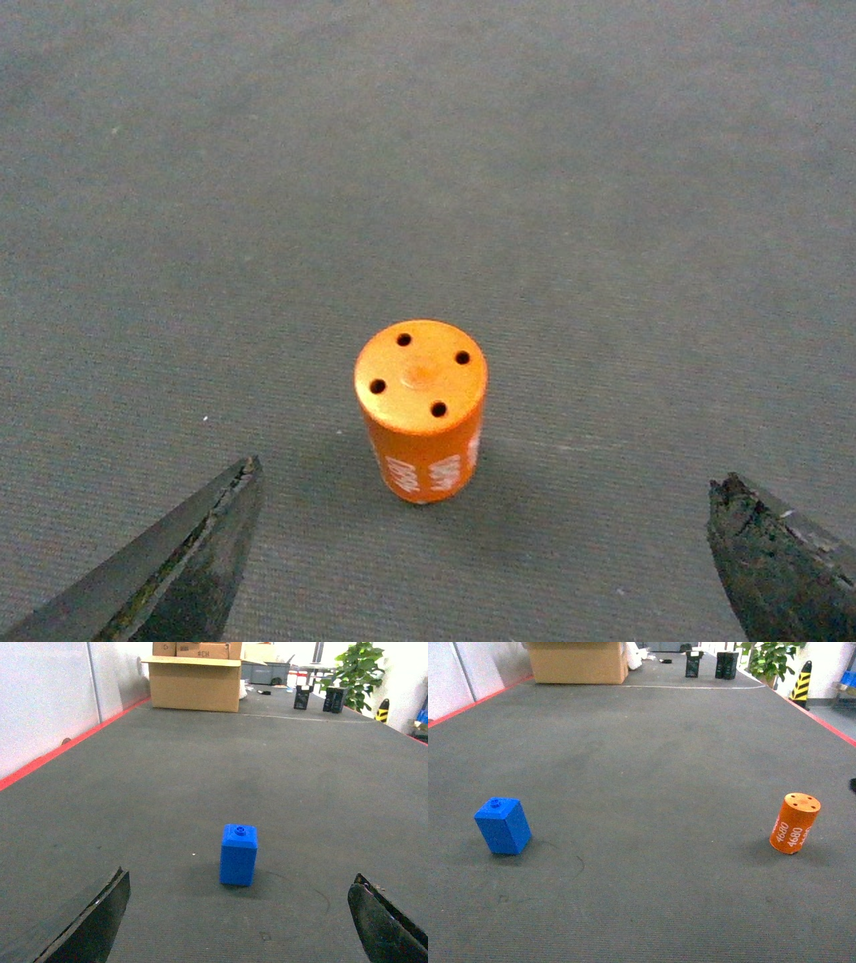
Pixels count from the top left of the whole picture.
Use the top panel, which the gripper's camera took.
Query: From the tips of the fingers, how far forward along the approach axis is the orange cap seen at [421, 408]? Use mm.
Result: ~62mm
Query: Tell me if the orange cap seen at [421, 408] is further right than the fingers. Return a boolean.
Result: False
